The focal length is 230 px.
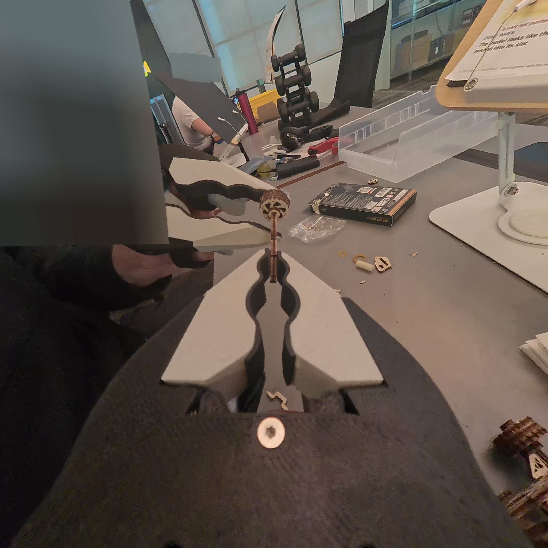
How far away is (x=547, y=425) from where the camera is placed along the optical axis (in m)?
0.176

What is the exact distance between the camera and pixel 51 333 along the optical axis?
21.2cm

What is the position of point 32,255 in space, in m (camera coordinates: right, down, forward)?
(-0.285, -0.022, 0.272)

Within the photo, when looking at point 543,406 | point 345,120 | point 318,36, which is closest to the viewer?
point 543,406

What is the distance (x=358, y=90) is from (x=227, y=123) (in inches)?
35.58

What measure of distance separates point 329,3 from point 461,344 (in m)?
5.713

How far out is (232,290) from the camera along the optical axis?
97 millimetres

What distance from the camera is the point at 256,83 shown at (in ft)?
13.948

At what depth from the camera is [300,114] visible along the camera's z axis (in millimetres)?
1315

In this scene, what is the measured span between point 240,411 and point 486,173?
582 mm

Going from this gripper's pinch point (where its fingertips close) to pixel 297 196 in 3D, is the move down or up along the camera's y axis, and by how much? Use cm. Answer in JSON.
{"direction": "up", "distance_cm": 19.0}

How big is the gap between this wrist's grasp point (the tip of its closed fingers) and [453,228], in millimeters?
341

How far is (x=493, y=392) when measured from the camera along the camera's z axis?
0.200 metres

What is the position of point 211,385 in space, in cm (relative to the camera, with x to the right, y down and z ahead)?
(-1.7, 3.1, 6.3)

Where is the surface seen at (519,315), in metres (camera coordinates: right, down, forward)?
(0.255, 0.043, 0.238)

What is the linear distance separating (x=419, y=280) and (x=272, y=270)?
0.854 feet

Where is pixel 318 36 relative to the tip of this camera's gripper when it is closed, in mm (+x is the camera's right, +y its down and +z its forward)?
(761, -4059, 3795)

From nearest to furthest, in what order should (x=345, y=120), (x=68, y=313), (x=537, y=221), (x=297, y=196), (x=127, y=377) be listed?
(x=127, y=377) < (x=68, y=313) < (x=537, y=221) < (x=297, y=196) < (x=345, y=120)

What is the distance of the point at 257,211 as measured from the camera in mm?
617

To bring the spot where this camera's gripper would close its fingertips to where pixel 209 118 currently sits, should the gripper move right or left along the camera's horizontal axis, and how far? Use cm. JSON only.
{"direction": "left", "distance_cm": 23.1}

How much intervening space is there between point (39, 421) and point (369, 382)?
0.740 ft

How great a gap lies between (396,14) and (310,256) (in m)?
5.565

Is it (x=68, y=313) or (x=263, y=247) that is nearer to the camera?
(x=68, y=313)

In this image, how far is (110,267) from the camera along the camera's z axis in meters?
0.269

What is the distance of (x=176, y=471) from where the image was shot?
0.044 m

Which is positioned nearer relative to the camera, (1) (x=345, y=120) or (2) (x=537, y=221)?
(2) (x=537, y=221)
